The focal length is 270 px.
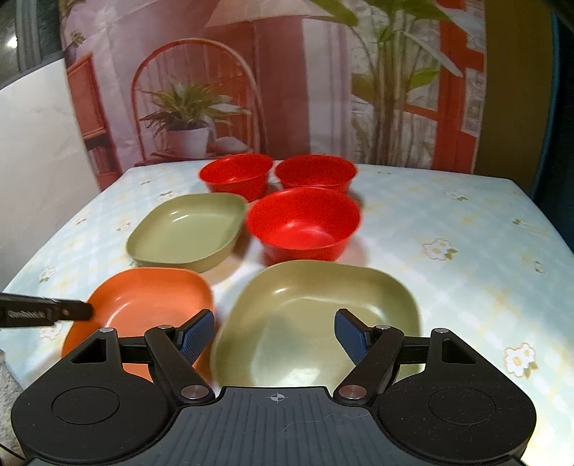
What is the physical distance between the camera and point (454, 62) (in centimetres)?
33.9

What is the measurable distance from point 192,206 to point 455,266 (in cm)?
34.9

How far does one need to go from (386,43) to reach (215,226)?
474 mm

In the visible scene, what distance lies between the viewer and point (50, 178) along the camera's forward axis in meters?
0.775

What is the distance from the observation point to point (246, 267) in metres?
0.286

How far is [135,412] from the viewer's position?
1.74 inches

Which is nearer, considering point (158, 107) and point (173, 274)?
point (173, 274)

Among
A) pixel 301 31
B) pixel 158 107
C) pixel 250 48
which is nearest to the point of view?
pixel 301 31

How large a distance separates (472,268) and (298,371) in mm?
224

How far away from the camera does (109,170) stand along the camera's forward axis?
31.79 inches

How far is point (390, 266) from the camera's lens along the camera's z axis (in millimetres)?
265

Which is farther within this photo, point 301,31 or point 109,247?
point 301,31

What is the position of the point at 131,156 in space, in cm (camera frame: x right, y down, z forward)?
(-47.3, -30.6, 74.7)

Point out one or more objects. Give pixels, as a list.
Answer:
- white wall (32, 143)

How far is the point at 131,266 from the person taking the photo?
30.7 cm

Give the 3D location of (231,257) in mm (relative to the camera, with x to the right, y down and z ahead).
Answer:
(-50, 8, 300)

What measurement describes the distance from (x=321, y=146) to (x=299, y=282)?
1.430ft

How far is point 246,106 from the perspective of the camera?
55.6 cm
